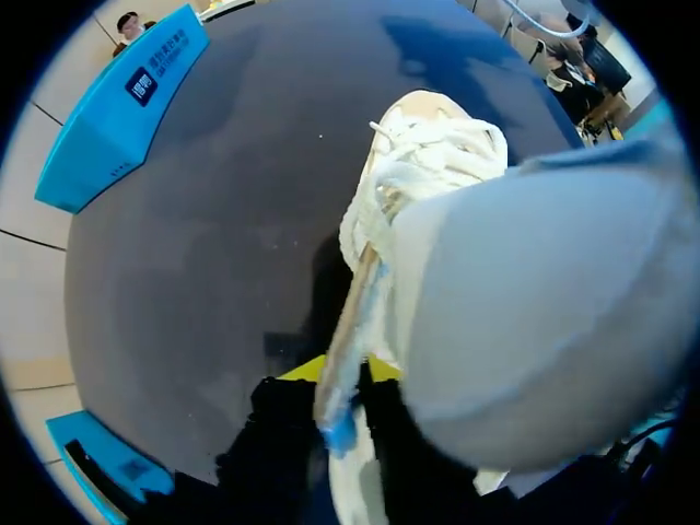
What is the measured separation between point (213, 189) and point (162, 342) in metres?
0.154

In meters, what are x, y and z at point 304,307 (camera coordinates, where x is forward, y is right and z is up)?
(0.159, -0.031, -0.028)

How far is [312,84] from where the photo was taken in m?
0.190

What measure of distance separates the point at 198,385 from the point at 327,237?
0.172 m

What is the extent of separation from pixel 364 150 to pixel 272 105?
117 mm

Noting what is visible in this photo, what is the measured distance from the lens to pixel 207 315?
16.1 cm

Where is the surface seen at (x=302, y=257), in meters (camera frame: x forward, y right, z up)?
(0.164, -0.033, 0.007)

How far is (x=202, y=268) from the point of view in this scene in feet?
0.547

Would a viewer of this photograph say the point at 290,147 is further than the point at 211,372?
Yes

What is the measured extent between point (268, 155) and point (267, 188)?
3.4cm

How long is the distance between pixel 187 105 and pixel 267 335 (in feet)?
1.063

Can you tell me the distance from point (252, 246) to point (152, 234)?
0.131 metres

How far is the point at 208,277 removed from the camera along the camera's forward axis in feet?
0.543

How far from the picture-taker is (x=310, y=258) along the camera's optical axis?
6.44 inches

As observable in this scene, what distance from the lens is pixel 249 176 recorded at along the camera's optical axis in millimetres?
176

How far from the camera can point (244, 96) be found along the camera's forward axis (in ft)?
0.635

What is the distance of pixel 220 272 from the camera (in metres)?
0.165

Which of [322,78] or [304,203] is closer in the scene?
[304,203]

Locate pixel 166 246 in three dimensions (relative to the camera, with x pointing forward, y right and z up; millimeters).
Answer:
(172, -175, 21)

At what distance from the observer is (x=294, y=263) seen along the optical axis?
164 mm
